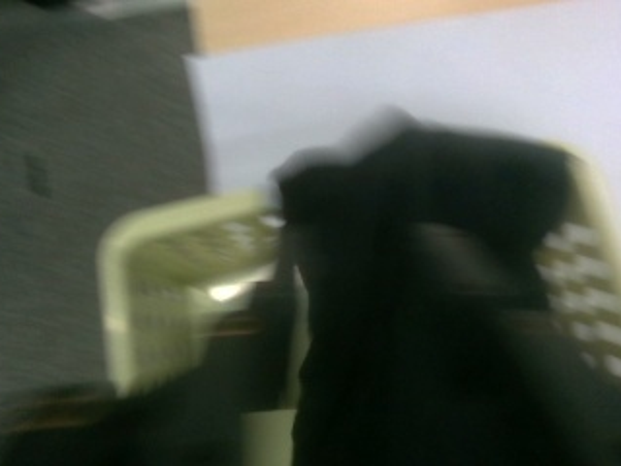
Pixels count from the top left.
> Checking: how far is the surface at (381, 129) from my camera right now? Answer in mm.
274mm
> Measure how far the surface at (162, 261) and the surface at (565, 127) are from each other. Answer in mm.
263mm
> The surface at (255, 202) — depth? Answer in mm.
179mm
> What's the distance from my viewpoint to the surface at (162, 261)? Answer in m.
0.202m
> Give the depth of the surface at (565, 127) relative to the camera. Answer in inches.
10.7in
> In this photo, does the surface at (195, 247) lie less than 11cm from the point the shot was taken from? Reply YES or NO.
NO
